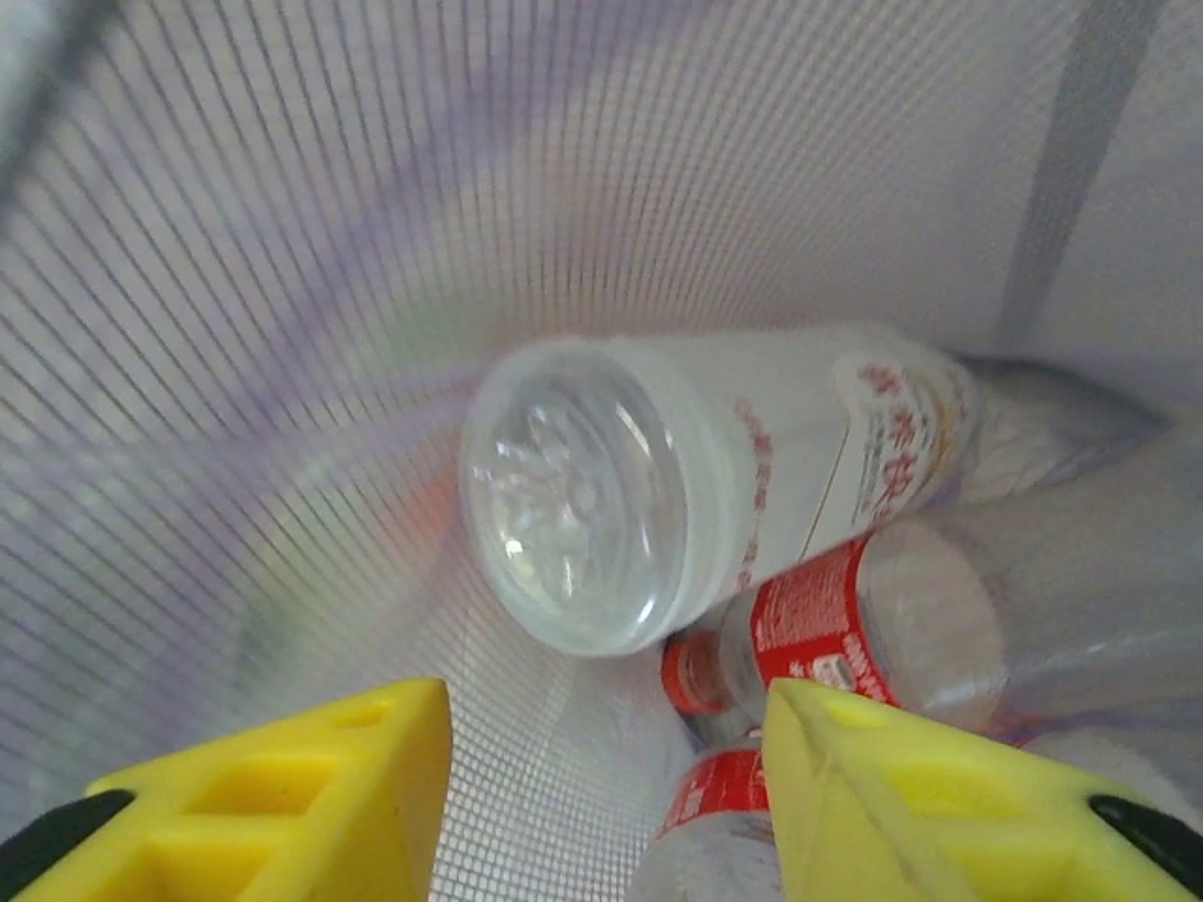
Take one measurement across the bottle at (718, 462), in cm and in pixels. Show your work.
Real span ≈ 5.8 cm
Endpoints: (712, 335), (726, 596)
Apparent span = √((726 - 712)² + (596 - 335)²) = 261 px
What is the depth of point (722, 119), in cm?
13.5
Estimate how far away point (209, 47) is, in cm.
8.9
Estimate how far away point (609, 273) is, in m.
0.166
